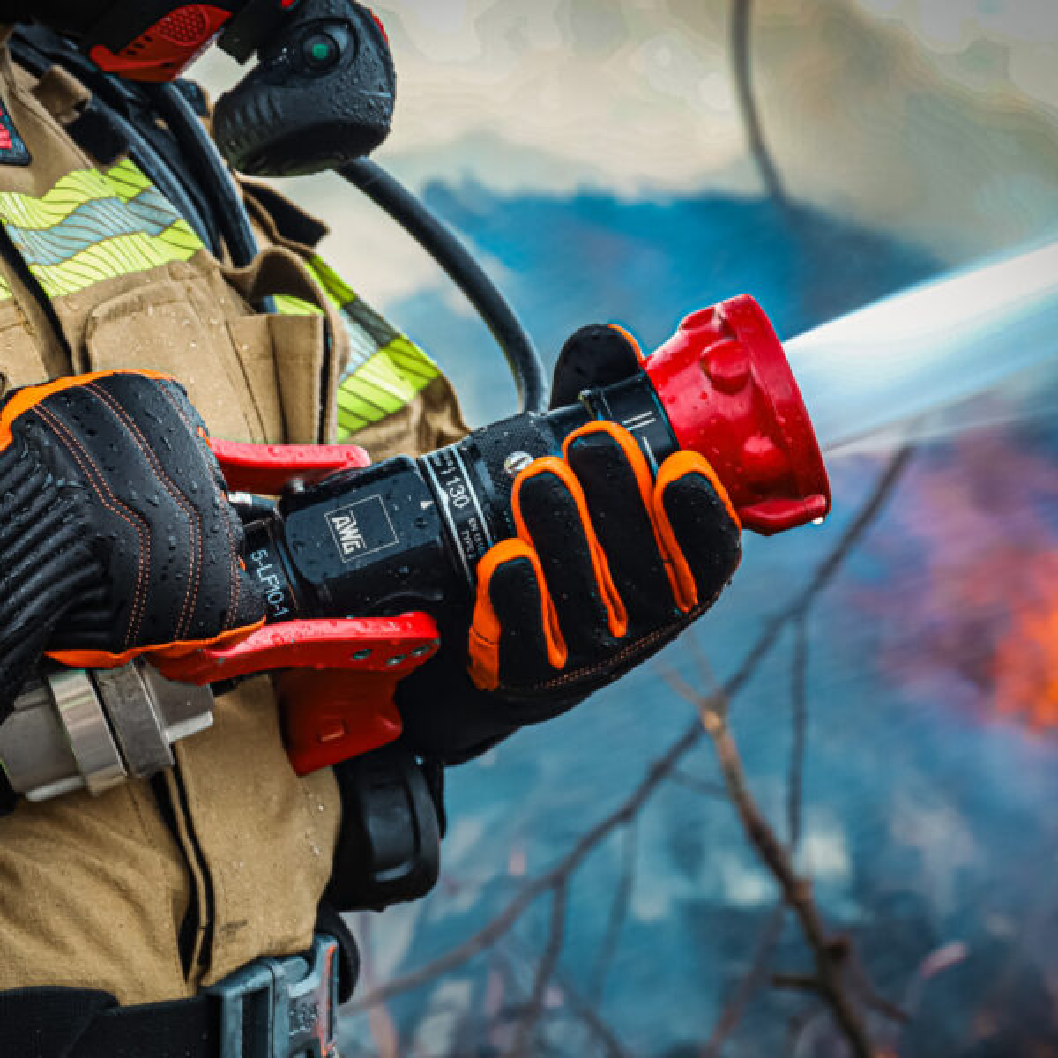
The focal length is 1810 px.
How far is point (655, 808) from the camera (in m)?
1.437
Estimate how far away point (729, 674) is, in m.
1.454
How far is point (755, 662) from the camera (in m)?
1.453
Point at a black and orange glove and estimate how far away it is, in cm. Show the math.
Position in the image: (579, 575)
Opposite edges: (452, 762), (635, 357)
Size in pixels = √((635 − 452)² + (762 − 357)²) = 444 px
Real size ≈ 18.8 cm
Depth = focal length × real size ÷ size in pixels = 1810 × 18.8 ÷ 444 = 76.6 cm
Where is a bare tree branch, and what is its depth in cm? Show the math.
Position in the image: (732, 785)
Opposite edges: (367, 1007), (912, 452)
Size in pixels = √((912 − 367)² + (1007 − 452)²) = 778 px
Real size ≈ 61.3 cm
Depth = focal length × real size ÷ size in pixels = 1810 × 61.3 ÷ 778 = 142.6 cm
